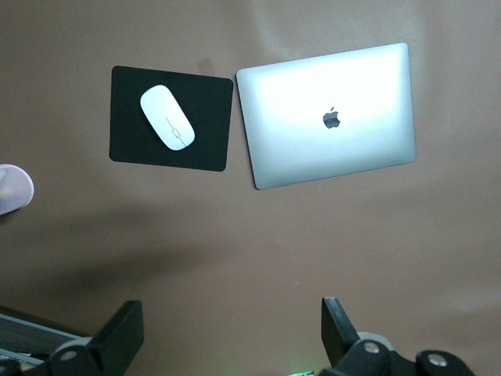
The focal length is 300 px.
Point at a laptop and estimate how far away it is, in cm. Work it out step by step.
Location: (331, 115)
Edges: (245, 130), (411, 103)
Size in the image = sqrt((411 - 245)**2 + (130 - 103)**2) = 168 px
True size ~ 30.1 cm
Distance from the camera = focal length * true size / size in the image = 300 * 30.1 / 168 = 53.8 cm
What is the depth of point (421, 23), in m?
0.522
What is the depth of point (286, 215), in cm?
57.0
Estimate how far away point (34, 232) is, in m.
0.550
